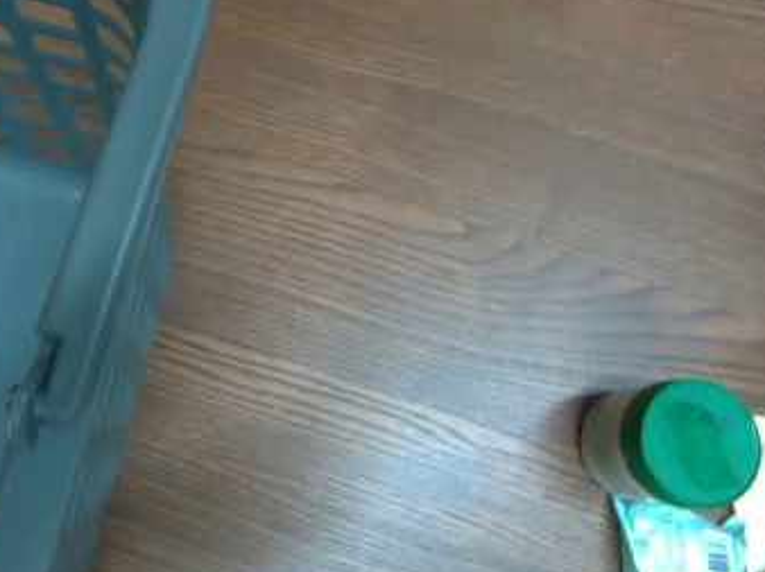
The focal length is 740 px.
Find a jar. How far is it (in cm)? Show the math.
Pixel: (668, 432)
Endpoints: (580, 444), (759, 444)
Size in pixels = 759 - 580 = 179 px
True size ~ 9.8 cm
Depth = focal length * true size / size in pixels = 740 * 9.8 / 179 = 40.5 cm
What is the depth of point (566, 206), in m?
0.496
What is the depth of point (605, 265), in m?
0.487
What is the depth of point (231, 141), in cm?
48.3
